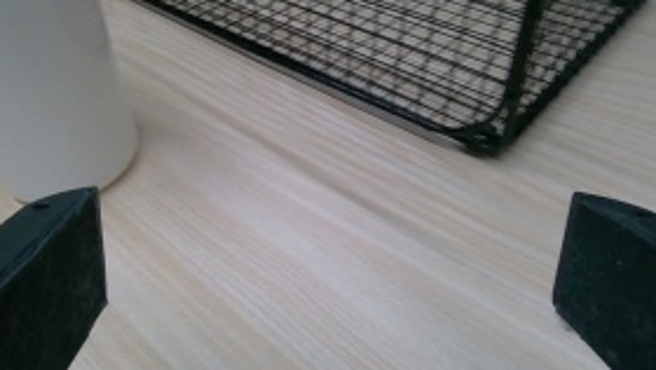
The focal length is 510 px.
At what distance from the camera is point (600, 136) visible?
0.245 meters

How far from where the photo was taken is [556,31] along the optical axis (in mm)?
303

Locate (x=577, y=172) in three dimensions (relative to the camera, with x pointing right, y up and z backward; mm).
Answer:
(106, 6, -230)

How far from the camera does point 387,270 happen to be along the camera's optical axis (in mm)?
192

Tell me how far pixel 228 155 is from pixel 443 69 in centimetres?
12.8

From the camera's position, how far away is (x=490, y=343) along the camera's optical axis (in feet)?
0.568

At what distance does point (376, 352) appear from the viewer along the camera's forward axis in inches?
6.68

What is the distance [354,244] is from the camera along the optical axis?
0.658 feet

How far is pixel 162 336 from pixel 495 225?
5.20 inches

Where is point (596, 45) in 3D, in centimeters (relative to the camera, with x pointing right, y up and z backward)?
(14.4, 7.6, -28.7)

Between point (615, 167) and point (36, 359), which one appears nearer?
point (36, 359)

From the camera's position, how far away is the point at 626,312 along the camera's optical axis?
0.276ft

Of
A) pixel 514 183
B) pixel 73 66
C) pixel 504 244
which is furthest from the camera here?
pixel 514 183

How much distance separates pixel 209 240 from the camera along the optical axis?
0.660 feet

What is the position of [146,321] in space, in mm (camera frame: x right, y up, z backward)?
(-64, -48, -175)

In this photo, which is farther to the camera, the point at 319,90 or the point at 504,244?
the point at 319,90

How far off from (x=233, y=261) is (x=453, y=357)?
0.277 feet

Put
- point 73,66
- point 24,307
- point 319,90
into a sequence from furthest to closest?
1. point 319,90
2. point 73,66
3. point 24,307

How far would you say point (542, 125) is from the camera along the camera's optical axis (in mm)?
252

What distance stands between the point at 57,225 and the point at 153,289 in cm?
11.8

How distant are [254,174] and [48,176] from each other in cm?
8.6

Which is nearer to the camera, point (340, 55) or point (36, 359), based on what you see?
point (36, 359)

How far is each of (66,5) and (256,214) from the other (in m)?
0.105
